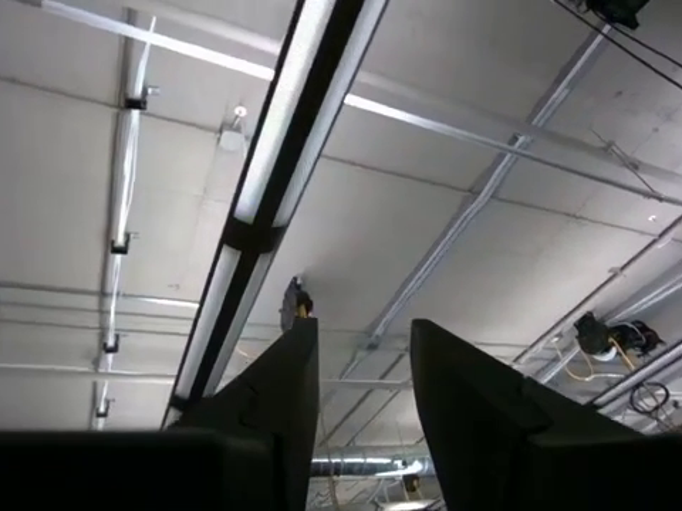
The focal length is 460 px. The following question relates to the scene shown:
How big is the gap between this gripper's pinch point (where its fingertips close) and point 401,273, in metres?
1.910

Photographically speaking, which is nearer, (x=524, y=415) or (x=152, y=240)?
(x=524, y=415)

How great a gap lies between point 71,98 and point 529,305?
6.939 ft

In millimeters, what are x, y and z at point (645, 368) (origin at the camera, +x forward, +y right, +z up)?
(2700, 1744, -648)

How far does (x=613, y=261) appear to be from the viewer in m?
2.206

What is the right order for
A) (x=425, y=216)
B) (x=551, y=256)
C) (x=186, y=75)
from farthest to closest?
(x=551, y=256), (x=425, y=216), (x=186, y=75)

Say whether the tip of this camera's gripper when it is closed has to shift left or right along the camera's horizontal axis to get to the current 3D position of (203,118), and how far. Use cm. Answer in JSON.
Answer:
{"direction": "left", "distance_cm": 40.5}

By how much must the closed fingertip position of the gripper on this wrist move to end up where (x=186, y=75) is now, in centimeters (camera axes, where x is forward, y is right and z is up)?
(111.5, -42.5, 50.9)

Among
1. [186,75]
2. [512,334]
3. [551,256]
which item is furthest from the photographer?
[512,334]

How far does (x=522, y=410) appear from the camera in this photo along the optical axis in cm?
6.4

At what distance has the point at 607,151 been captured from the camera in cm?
174.2

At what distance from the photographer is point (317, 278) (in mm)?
1932

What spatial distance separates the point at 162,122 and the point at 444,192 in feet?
3.314

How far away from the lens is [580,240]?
6.772 feet

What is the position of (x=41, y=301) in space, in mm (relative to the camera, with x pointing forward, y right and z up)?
(1729, -1176, -181)

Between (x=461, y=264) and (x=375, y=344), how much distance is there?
0.610 meters

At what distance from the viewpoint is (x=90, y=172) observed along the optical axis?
137.5 centimetres

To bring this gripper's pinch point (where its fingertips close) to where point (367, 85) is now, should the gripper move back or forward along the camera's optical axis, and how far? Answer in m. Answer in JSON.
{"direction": "forward", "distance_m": 1.261}

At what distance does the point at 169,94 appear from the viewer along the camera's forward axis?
49.19 inches

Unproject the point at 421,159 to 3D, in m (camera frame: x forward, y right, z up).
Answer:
(1.615, 0.277, 0.334)

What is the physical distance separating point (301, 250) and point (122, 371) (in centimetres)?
110.5

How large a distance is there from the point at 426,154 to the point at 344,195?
0.319m

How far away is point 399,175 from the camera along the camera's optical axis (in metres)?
1.646

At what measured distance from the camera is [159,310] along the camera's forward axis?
1881mm

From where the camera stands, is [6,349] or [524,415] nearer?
[524,415]

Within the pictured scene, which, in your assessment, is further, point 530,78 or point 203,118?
point 530,78

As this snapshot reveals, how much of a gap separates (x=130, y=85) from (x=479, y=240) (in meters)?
1.425
